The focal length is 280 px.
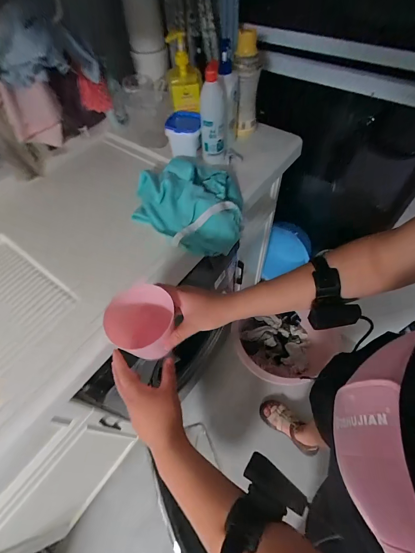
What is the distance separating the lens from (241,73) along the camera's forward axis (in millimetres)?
676

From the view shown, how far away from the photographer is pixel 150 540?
41.94 inches

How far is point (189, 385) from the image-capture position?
1300 mm

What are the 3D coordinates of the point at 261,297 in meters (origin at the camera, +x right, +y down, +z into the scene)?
(0.088, 0.034, 0.453)

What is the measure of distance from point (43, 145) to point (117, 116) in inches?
8.97

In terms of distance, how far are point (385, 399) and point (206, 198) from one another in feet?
1.662

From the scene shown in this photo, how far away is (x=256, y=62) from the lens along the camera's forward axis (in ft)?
2.294

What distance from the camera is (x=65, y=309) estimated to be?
0.597 metres

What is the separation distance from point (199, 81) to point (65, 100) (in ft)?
1.183

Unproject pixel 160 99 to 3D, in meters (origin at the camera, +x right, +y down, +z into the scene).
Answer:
(-0.128, -0.486, 0.764)

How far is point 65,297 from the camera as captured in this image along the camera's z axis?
597mm

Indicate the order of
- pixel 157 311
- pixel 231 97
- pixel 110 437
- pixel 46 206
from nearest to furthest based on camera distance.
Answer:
pixel 157 311, pixel 231 97, pixel 46 206, pixel 110 437

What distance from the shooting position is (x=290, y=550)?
25.7 centimetres

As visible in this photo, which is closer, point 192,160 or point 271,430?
point 192,160

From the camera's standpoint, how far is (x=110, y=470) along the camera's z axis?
3.467 ft

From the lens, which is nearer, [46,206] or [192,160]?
[192,160]

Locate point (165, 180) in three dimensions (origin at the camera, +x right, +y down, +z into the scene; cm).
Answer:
(-10.6, -24.1, 70.1)

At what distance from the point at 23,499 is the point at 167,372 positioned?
20.59 inches

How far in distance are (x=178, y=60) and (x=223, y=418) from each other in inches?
52.46

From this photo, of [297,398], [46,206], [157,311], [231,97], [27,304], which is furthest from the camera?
[297,398]

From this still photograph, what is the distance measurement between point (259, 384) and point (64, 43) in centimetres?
139.2

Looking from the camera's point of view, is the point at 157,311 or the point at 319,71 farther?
the point at 319,71

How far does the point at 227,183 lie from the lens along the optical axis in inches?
27.39
